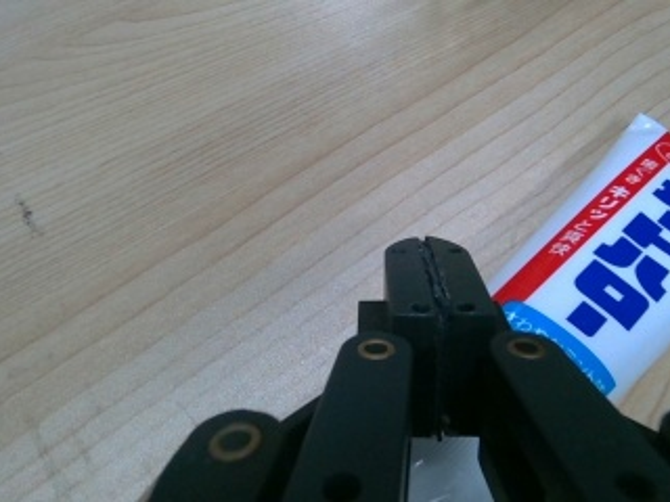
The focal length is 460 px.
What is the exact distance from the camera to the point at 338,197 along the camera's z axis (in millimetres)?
156

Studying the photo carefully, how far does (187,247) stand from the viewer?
0.500ft

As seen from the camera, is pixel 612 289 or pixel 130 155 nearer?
pixel 612 289

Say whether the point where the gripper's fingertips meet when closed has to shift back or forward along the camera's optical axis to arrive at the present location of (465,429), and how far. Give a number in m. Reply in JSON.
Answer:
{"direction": "back", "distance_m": 0.033}

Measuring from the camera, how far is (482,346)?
0.252ft

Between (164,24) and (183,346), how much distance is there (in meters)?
0.133

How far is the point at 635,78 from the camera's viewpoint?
170 mm

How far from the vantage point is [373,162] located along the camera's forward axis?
161mm

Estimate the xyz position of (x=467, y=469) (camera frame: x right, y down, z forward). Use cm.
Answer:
(3.1, 5.1, 10.2)

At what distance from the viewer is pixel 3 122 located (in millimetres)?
175

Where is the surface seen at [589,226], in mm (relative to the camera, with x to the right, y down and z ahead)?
(71, -7, 121)

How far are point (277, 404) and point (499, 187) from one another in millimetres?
102

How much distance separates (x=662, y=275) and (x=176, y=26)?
0.641 ft

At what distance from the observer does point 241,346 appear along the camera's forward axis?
5.47 inches

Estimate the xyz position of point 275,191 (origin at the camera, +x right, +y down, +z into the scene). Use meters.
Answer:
(-0.020, -0.020, 0.159)

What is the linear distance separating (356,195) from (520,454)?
10.6 centimetres

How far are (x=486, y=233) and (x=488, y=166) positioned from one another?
0.027 metres

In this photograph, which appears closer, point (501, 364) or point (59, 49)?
point (501, 364)

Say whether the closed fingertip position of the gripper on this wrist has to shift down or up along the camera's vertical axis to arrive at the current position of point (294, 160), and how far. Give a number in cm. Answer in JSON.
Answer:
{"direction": "up", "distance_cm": 4.0}

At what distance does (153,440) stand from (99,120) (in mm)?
115

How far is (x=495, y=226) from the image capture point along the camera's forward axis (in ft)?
0.488

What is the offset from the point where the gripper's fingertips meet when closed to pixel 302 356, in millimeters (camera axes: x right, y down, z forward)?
(-29, 24, 24)

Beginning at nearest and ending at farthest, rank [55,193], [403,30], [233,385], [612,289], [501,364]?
1. [501,364]
2. [612,289]
3. [233,385]
4. [55,193]
5. [403,30]

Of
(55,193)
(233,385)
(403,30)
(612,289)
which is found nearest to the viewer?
(612,289)

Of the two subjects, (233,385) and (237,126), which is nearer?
(233,385)

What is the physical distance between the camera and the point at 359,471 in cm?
5.0

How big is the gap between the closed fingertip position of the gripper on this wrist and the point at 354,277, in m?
0.035
